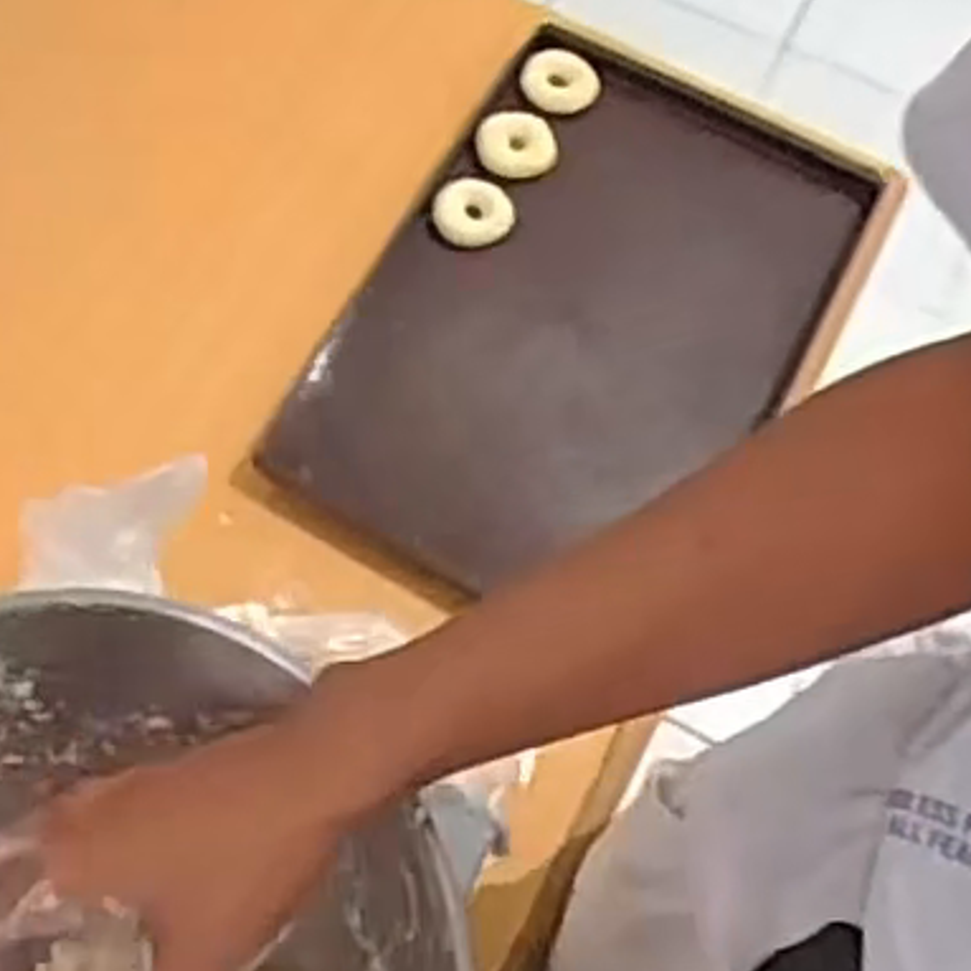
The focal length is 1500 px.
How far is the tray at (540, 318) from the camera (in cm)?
88.7
